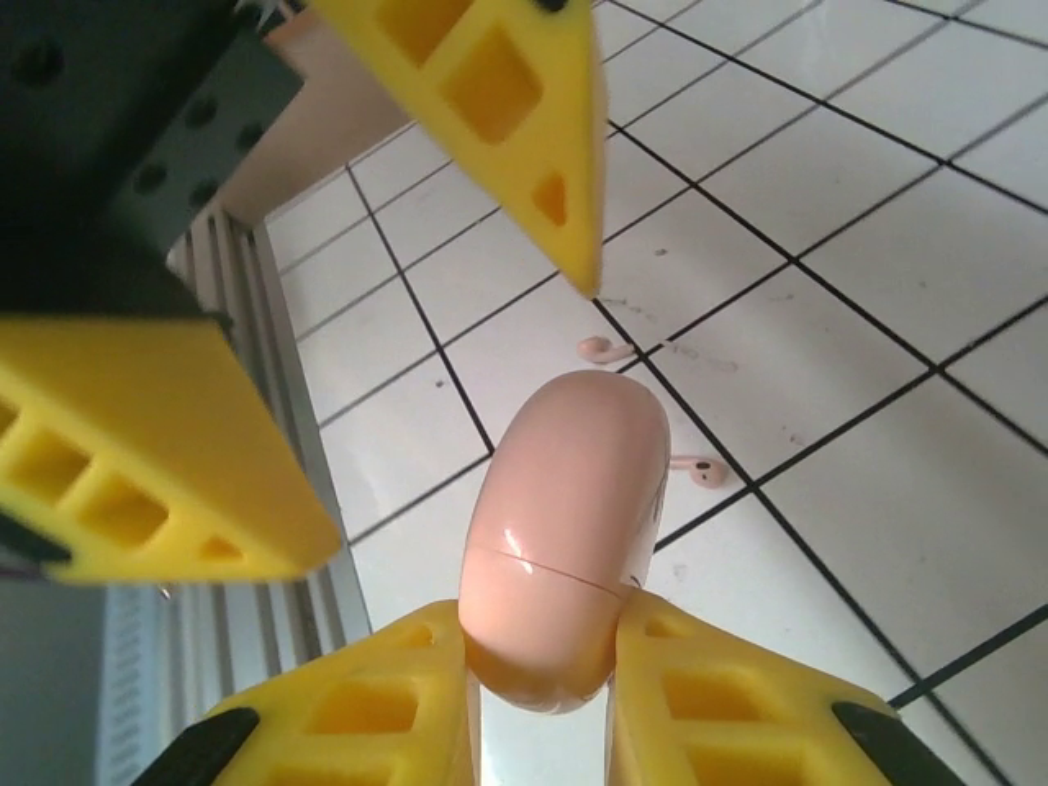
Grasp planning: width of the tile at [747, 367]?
9.4 centimeters

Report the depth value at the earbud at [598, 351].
37.4 centimeters

